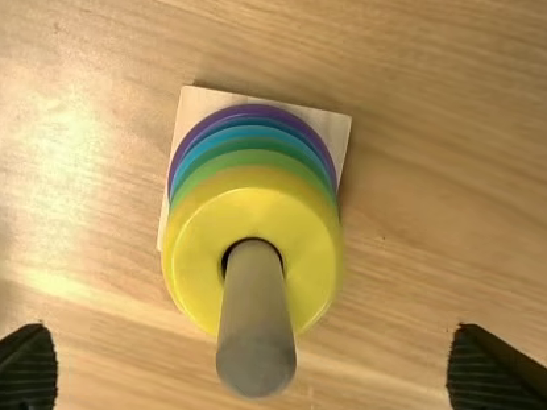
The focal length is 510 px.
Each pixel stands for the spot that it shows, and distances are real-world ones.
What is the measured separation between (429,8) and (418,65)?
2.8 cm

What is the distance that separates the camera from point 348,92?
0.855 ft

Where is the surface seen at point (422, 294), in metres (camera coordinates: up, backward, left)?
(-0.049, -0.289, -0.081)

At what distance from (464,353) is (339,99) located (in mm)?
188

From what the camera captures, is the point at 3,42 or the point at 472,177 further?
the point at 472,177

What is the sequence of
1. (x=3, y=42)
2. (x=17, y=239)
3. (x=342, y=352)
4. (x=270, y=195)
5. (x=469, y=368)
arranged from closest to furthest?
(x=469, y=368)
(x=270, y=195)
(x=3, y=42)
(x=17, y=239)
(x=342, y=352)

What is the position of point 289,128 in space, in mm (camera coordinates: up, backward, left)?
(32, -212, -6)

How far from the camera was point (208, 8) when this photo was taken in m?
0.247

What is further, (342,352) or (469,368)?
(342,352)

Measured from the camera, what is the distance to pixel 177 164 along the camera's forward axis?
21.7cm

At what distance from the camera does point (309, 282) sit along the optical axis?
13.5cm

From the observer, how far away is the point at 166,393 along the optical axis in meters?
0.296

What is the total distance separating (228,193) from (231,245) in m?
0.014

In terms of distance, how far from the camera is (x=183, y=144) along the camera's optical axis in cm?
22.2

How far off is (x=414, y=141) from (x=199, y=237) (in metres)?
0.170

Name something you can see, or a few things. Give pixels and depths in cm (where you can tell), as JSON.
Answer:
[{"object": "yellow ring", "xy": [186, 257]}, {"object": "peg", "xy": [255, 336], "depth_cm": 8.8}]

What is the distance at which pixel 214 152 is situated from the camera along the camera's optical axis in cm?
17.1

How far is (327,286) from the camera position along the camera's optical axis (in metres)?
0.136
